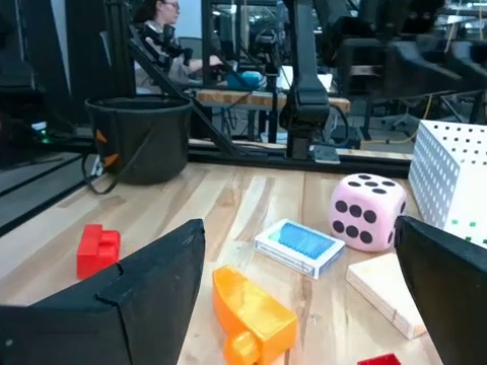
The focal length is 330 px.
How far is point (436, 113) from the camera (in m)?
3.895
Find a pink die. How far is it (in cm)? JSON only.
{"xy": [369, 197], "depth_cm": 39.4}
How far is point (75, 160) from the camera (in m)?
0.685
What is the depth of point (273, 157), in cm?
69.8
